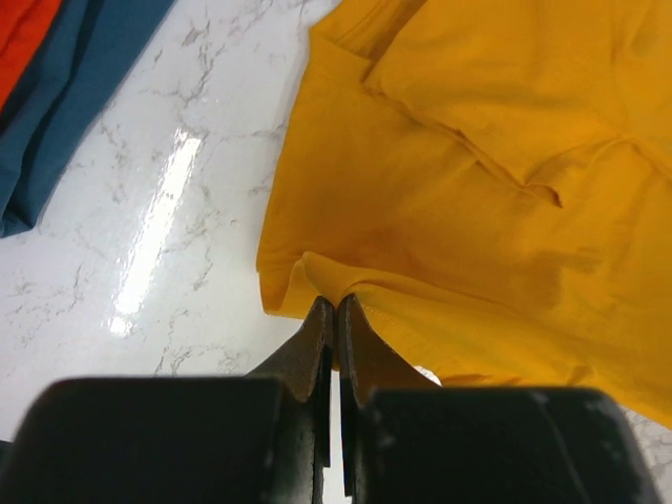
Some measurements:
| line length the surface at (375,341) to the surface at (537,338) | 0.25 metres |
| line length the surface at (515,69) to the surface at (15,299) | 0.34 metres |
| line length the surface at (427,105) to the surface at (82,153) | 0.20 metres |
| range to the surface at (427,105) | 0.25 metres |
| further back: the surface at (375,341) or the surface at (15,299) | the surface at (15,299) |
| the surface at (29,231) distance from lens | 0.24 metres |
